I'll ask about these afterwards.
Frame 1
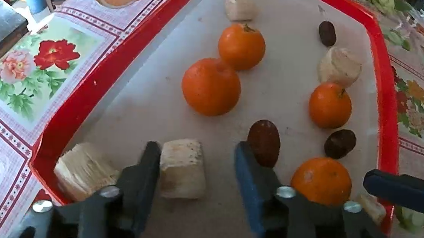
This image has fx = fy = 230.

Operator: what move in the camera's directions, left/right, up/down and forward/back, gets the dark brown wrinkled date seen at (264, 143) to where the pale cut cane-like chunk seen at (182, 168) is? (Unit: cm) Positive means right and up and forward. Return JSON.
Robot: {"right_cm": -4.3, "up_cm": -0.7, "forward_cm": -1.6}
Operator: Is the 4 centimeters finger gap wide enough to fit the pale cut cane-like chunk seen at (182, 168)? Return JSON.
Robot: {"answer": true}
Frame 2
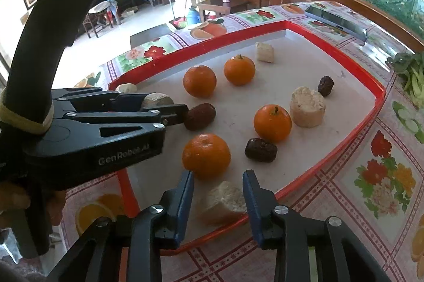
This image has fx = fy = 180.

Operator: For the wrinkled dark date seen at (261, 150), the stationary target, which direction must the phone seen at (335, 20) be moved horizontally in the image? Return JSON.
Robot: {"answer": "left"}
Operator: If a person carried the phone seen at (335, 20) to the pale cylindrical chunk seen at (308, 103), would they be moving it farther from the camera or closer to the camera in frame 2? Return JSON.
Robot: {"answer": "closer"}
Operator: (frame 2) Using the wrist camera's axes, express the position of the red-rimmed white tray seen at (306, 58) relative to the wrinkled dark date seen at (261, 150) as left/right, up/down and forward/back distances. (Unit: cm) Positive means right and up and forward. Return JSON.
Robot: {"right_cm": 9.5, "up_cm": 12.0, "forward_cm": 8.8}
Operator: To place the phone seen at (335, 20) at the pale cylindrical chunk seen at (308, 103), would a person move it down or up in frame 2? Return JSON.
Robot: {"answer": "down"}
